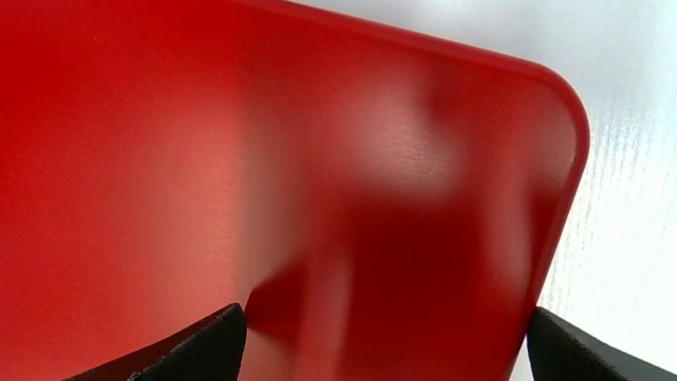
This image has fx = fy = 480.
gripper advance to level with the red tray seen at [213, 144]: 40 mm
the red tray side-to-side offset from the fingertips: left 53 mm
